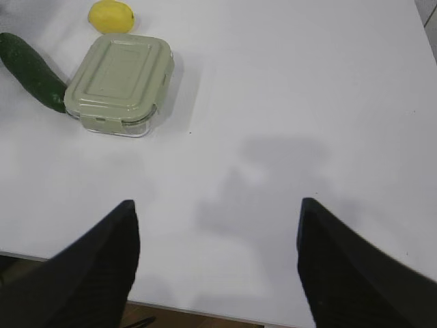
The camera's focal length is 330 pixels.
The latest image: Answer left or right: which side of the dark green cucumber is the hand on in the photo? right
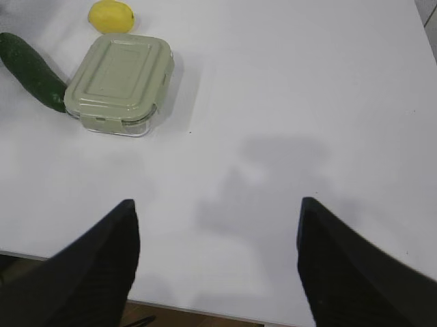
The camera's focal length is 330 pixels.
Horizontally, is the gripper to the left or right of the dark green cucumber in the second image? right
